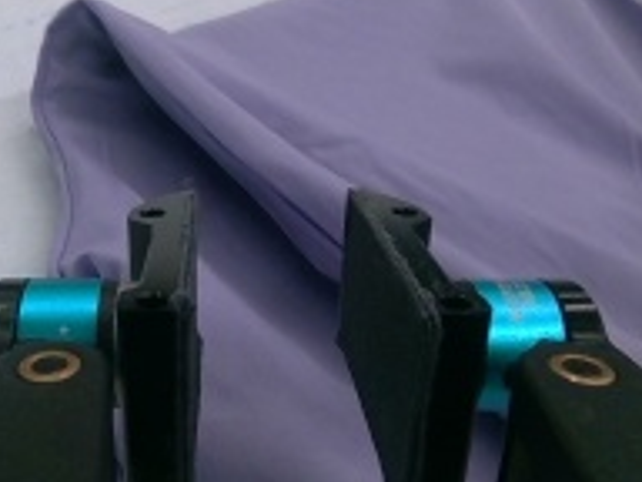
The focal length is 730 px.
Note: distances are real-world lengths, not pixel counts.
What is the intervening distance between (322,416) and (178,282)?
0.060 metres

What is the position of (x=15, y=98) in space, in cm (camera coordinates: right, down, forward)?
(-7.8, -3.6, 17.6)

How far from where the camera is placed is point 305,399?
0.133 metres

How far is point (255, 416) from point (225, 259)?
4.5 cm

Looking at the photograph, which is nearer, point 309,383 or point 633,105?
point 309,383

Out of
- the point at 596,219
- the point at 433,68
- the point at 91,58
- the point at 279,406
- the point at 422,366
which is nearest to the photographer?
the point at 422,366

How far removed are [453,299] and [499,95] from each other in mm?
155

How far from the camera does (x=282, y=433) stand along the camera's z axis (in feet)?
0.407

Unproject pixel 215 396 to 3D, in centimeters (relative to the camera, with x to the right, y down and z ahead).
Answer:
(-1.9, 2.8, 12.7)

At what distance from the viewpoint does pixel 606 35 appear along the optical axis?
25.8 centimetres

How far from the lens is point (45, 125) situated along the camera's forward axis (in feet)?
0.543

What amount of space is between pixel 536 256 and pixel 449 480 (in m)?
0.113

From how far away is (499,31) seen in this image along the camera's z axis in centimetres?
24.1

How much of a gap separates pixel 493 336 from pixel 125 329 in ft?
0.133

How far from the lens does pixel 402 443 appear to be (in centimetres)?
8.8

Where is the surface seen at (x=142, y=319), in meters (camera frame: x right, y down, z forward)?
(-0.019, 0.008, 0.076)

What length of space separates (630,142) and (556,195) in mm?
35

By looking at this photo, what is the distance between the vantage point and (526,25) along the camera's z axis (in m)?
0.246

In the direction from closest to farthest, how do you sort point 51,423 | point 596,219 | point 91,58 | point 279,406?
point 51,423
point 279,406
point 91,58
point 596,219

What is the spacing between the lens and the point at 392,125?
0.205m

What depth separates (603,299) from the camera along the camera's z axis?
0.617 feet

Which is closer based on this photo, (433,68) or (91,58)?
(91,58)

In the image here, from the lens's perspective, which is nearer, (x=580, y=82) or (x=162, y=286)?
(x=162, y=286)
